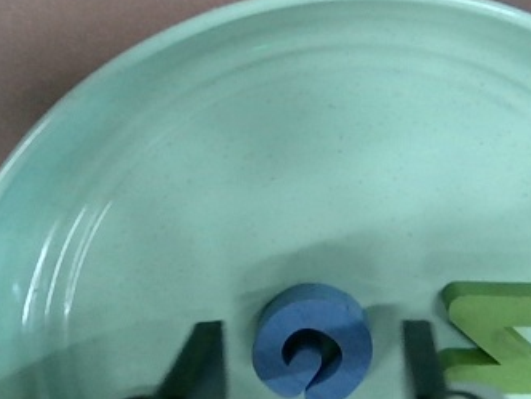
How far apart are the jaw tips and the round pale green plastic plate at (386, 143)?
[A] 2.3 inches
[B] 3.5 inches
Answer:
[A]
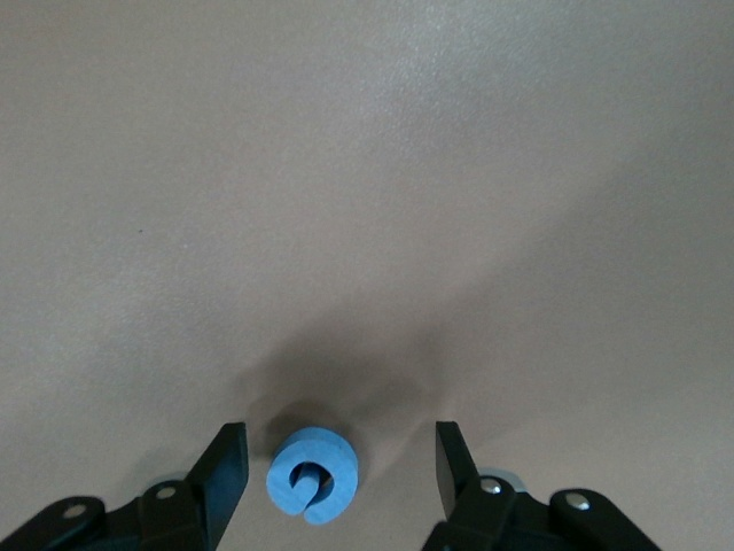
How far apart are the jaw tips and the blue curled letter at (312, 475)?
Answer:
0.6 inches.
